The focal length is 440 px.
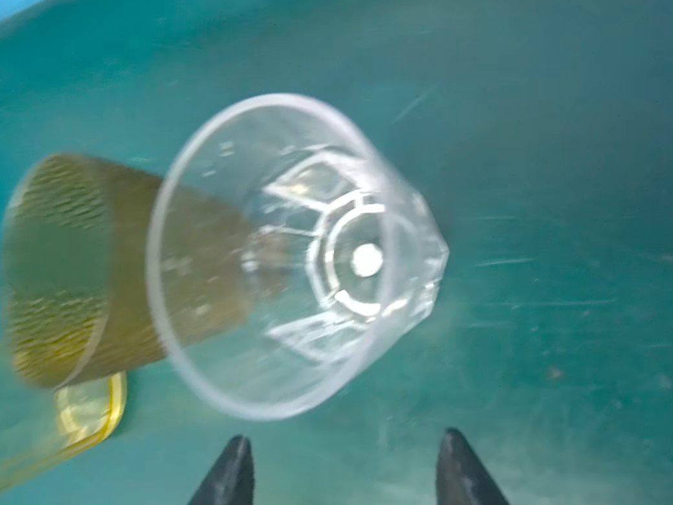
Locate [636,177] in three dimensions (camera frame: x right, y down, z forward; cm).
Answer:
(10.9, -2.6, 15.7)

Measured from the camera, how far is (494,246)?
179 millimetres

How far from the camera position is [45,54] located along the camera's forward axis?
345 millimetres

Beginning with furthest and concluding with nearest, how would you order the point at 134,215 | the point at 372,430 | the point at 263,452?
the point at 263,452 → the point at 372,430 → the point at 134,215

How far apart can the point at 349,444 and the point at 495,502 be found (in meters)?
0.136

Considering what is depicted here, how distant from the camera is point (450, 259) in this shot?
0.187 metres

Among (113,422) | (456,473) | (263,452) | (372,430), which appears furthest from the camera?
(113,422)

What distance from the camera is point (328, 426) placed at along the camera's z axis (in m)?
0.211

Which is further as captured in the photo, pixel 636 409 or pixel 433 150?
pixel 433 150

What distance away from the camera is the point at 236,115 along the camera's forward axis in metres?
0.130

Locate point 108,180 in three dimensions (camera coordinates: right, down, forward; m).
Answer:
(-0.076, -0.023, 0.144)

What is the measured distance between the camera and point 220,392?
127 millimetres

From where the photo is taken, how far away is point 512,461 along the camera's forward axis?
0.174 metres

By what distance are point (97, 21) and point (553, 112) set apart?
32.3 cm

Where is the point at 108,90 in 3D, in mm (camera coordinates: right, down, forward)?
(-163, -109, 302)

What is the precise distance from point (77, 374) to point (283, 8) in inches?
7.70

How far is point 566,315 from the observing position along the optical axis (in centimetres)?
16.6

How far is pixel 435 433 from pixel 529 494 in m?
0.038

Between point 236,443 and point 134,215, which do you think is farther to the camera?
point 134,215

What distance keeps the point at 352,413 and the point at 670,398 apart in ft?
0.392

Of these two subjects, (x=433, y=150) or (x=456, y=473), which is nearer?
(x=456, y=473)

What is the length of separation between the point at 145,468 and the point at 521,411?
0.693 ft

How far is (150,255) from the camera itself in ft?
0.457
